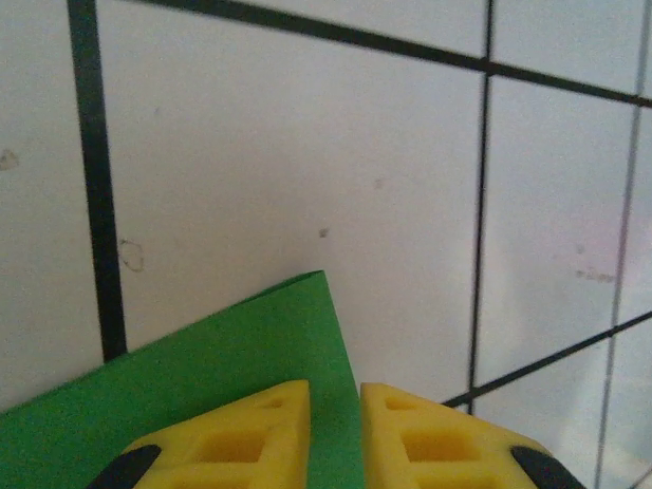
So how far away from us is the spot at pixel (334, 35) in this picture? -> 3.5 in
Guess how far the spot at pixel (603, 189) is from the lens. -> 6.5 in
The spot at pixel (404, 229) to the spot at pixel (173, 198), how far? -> 2.3 in
